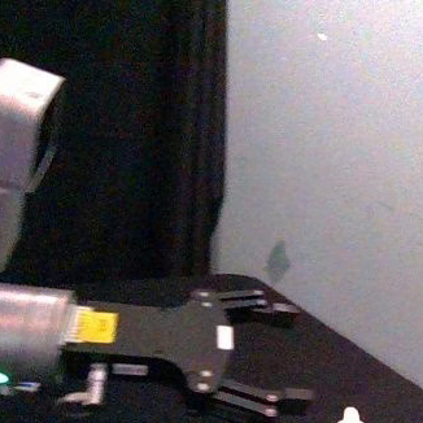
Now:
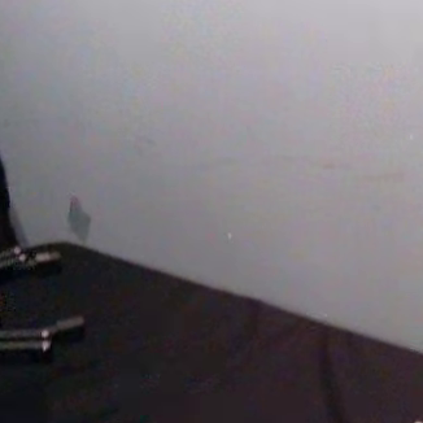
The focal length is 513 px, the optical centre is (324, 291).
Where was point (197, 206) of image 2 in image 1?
[416, 287]
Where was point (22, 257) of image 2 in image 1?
[262, 301]
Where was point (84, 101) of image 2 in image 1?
[330, 154]
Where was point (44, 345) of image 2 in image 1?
[269, 411]
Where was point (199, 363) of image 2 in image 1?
out of view
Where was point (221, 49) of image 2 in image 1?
out of view
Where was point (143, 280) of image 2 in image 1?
[329, 343]
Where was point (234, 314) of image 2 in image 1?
out of view
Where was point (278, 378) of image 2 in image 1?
out of view
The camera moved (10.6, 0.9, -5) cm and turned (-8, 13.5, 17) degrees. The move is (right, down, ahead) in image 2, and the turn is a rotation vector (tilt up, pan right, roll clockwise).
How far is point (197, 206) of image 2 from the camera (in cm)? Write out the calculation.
In image 1: (416, 287)
Lens distortion: small
Corrected for the turn = (416, 287) rotated by (8, -13.5, -17) degrees = (280, 207)
Parallax in x = 280 − 197 = 83 px
Pixels from centre = 280 − 324 = -44 px
Depth = (focal length × move right − pixels from centre × move ahead) ÷ parallax = (513 × 10.6 − (-44) × (-5)) ÷ 83 = (5437.8 − 220) ÷ 83 = 5217.8 ÷ 83 = 62.9 cm
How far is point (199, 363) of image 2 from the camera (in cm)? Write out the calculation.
In image 1: out of view, so can't triangulate
Depth ≈ 50.4 cm
